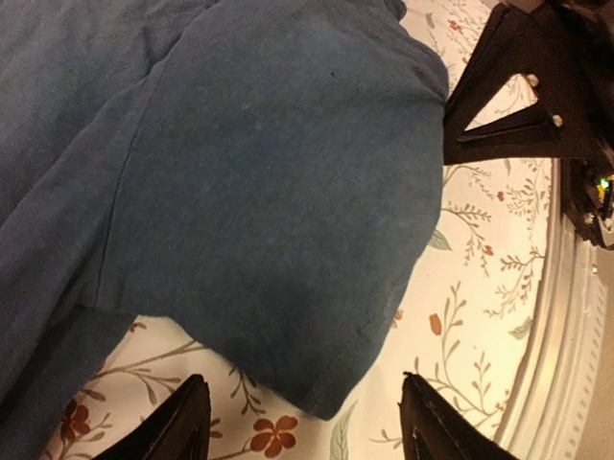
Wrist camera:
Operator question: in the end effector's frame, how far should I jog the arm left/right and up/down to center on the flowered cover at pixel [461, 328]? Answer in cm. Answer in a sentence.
The alignment correction needed for the flowered cover at pixel [461, 328] in the gripper's frame is 7.8 cm right and 2.2 cm down.

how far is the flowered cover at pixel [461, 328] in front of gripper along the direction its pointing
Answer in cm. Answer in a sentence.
The remaining forward travel before the fingers are even with the flowered cover at pixel [461, 328] is 4.7 cm.

